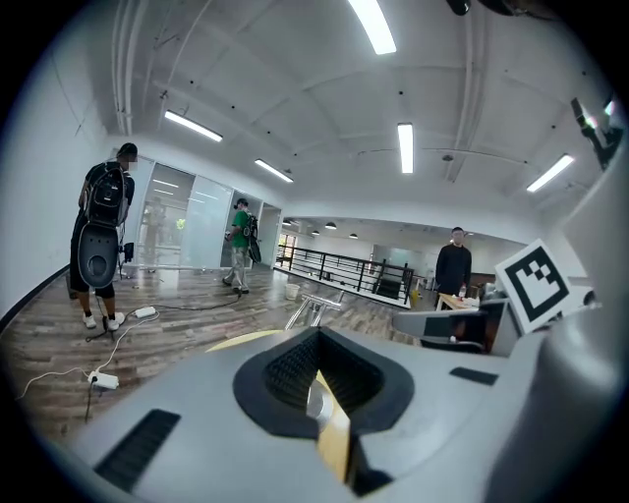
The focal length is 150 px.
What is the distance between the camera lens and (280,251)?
5777 mm

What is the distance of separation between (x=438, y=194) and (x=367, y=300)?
332.2cm

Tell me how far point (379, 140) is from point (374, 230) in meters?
3.051

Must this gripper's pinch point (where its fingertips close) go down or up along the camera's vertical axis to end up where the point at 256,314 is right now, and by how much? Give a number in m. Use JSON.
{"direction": "down", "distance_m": 0.829}

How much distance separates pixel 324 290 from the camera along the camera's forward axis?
397.6 centimetres

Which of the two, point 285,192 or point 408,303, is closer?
point 408,303

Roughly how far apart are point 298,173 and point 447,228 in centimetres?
484.4

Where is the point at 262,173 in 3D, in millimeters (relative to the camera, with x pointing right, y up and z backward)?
(-1795, 2669, -4482)

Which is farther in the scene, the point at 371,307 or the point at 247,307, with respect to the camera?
the point at 371,307

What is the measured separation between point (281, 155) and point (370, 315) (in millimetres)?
4641

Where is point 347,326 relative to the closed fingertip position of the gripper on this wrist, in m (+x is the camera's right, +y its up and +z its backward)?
(0.461, -1.068, -1.971)

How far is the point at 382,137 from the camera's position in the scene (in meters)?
2.585

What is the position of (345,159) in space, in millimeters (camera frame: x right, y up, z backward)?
(821, 2633, -3751)

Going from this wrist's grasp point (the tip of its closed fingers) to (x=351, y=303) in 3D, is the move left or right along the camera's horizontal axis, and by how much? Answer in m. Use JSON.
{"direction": "right", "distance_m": 0.796}

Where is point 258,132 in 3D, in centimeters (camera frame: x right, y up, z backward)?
(-144.5, 304.4, -299.3)

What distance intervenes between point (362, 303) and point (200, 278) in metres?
3.768

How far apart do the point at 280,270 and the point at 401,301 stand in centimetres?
419.9

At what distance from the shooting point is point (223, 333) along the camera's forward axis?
4.312ft

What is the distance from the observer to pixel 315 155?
386.3 cm

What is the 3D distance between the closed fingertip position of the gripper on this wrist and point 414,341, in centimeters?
250.3

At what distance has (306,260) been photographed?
17.780ft

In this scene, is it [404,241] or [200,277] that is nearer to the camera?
[200,277]

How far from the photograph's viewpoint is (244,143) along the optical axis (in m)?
3.378

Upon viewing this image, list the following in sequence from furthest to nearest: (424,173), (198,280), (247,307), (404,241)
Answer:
(404,241), (424,173), (198,280), (247,307)

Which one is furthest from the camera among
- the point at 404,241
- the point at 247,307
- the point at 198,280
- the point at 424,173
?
the point at 404,241

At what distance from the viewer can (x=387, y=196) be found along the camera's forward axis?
11.921ft

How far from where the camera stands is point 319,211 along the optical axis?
184.93 inches
